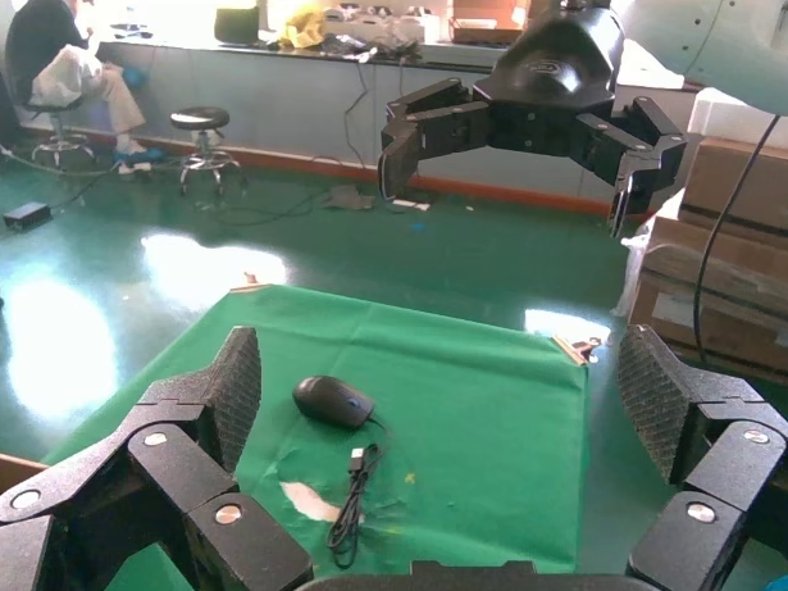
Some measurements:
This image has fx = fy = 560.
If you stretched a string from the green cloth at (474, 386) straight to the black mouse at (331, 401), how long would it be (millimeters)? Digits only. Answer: 193
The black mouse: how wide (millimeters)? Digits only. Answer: 52
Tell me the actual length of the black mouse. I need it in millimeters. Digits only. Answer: 97
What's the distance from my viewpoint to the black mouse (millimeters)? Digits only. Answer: 652
